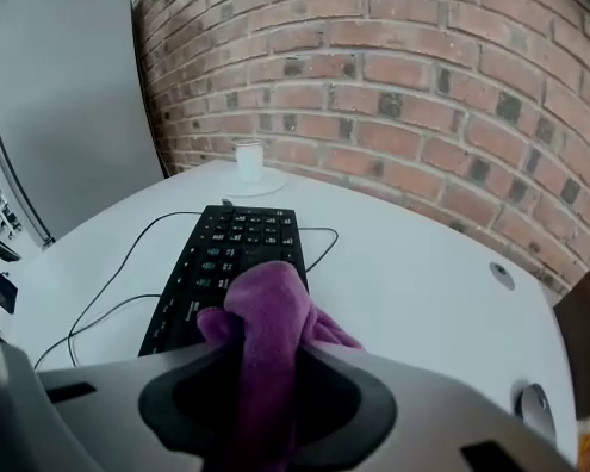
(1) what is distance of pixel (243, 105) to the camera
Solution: 38.5 centimeters
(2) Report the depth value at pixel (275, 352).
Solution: 8.1 centimeters
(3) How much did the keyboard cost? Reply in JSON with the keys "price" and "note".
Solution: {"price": null, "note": "The photo can't show what the keyboard cost."}
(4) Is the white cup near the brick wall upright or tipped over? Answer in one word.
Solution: Upright
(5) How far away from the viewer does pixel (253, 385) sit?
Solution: 7.3 centimeters
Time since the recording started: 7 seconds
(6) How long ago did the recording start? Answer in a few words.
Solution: 7 seconds ago
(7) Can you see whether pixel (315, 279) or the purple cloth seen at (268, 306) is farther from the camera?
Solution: pixel (315, 279)
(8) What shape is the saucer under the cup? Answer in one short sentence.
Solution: The saucer is round.
